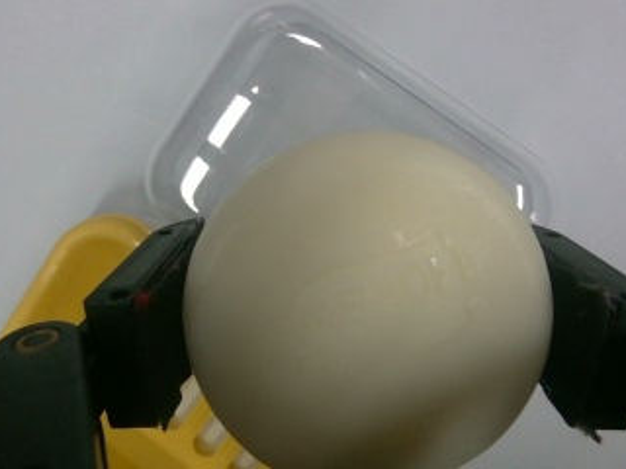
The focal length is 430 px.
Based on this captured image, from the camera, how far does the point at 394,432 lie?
6.8cm

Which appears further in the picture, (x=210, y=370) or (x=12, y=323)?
(x=12, y=323)

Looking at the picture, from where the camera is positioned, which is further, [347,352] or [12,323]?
[12,323]

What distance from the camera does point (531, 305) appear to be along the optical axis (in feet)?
0.238

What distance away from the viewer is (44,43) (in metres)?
0.182

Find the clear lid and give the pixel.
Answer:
[290, 88]

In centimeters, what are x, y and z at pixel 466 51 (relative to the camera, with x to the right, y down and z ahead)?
(5.9, -7.0, 16.1)

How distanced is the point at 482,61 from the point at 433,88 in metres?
0.021

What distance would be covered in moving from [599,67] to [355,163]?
0.455ft

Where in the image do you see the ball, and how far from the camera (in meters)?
[368, 301], 0.066 meters

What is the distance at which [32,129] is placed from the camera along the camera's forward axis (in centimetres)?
18.5

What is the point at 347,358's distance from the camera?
67mm

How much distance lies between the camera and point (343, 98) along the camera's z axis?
0.167m

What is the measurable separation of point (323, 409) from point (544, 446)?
0.469 feet

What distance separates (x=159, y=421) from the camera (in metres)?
0.072

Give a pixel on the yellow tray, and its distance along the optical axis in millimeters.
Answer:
(83,268), 149 millimeters

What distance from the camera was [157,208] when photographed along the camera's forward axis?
0.179 m

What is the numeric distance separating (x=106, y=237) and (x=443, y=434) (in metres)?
0.121

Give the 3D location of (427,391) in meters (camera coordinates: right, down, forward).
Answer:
(0.018, 0.025, 0.068)

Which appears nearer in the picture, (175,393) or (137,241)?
(175,393)
